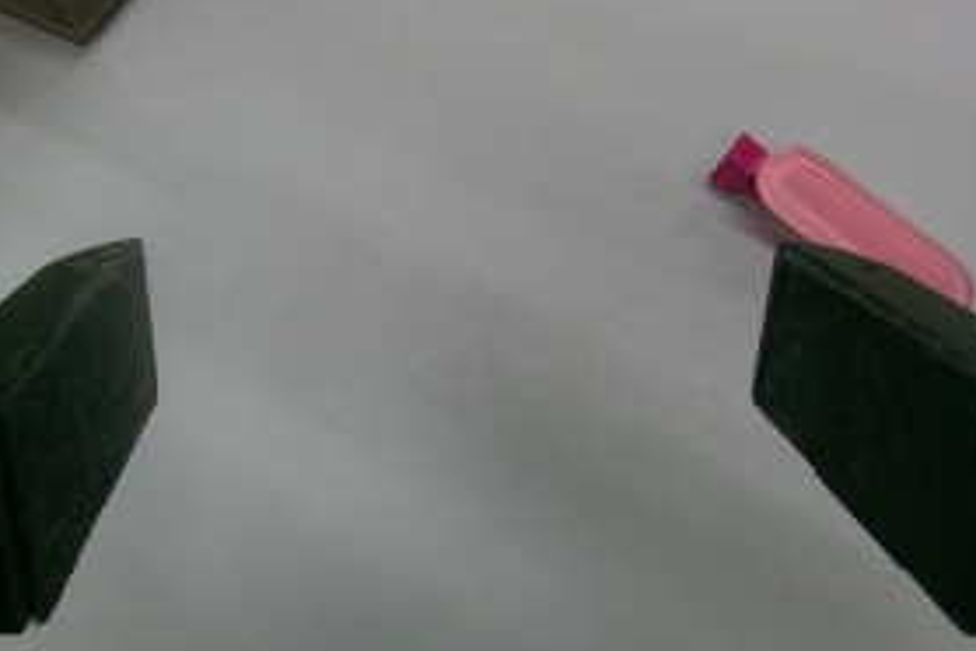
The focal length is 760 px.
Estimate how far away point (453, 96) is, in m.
0.179
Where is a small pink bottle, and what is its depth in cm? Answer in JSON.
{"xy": [851, 218], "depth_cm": 15.1}
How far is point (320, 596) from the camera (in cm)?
13.4
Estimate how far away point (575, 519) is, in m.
0.137
